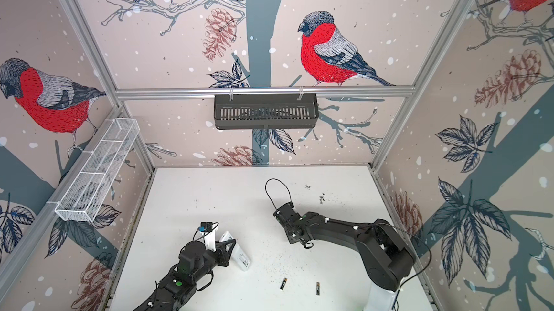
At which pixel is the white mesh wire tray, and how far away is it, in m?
(99, 167), 0.818 m
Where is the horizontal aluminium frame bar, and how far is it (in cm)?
(228, 91), 93.5 cm
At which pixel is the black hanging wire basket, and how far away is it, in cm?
(233, 112), 97.9 cm
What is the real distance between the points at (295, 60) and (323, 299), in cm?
89.3
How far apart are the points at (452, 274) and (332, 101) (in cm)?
77.6
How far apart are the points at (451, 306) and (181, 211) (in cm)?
108.2
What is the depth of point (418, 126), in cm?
101.9
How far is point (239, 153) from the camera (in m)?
1.245
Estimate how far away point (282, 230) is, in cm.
99.8
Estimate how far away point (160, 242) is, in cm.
97.8
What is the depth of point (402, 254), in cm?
51.0
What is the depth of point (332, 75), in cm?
94.4
